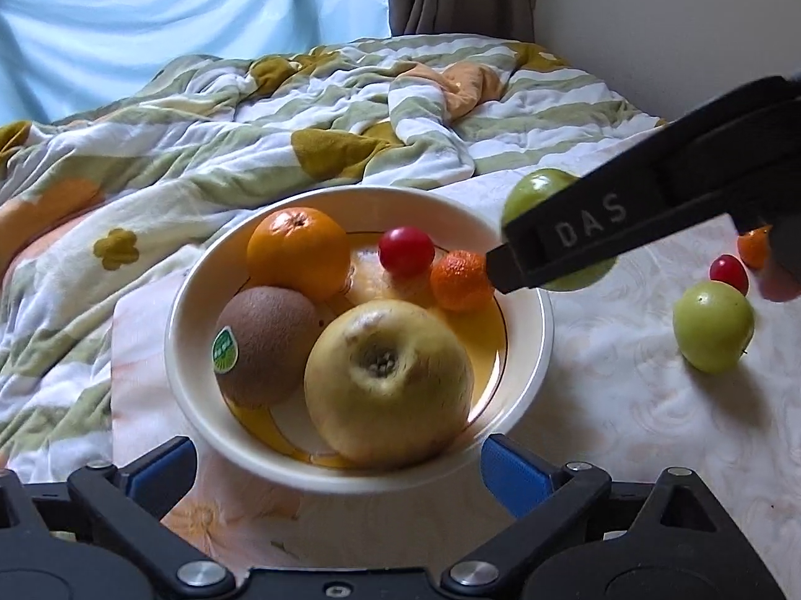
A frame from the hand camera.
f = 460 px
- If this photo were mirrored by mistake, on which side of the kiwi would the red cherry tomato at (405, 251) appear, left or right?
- Left
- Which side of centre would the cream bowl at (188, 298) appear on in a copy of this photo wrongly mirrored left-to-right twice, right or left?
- Left
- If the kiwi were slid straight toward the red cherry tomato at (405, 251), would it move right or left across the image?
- Right
